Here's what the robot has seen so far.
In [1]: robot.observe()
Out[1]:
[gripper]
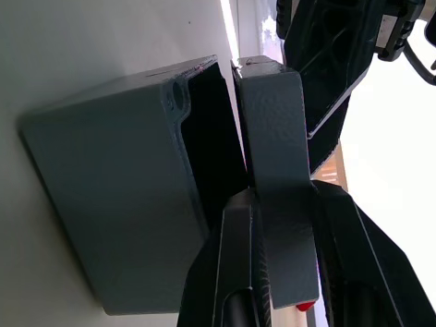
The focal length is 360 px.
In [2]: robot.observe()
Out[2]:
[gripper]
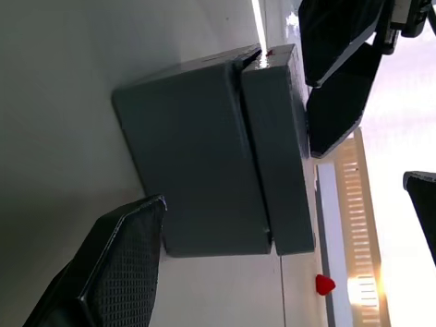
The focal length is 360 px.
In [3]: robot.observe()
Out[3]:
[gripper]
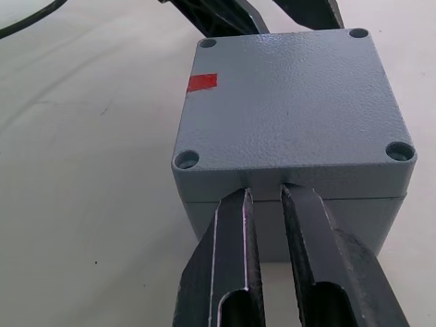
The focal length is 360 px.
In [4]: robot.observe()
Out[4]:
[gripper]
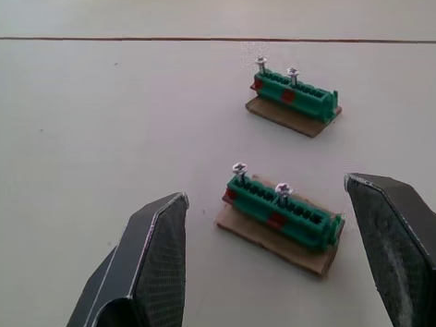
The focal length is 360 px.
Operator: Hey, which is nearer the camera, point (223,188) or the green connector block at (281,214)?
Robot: green connector block at (281,214)
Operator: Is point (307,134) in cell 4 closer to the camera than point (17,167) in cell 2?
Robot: no
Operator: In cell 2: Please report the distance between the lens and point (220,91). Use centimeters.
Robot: 10.8
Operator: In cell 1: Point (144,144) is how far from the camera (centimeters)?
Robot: 9.9
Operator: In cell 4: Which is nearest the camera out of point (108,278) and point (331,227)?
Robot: point (108,278)
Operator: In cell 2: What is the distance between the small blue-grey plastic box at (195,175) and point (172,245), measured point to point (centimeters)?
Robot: 3.6
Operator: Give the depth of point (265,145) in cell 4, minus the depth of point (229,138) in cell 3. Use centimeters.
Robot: 7.5
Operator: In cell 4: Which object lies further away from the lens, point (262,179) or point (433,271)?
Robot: point (262,179)
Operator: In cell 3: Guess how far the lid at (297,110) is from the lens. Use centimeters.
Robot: 11.3
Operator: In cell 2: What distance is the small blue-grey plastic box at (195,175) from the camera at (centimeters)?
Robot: 12.3
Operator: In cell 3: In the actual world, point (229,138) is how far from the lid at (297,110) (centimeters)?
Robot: 2.4
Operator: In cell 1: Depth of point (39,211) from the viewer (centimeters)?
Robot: 10.9
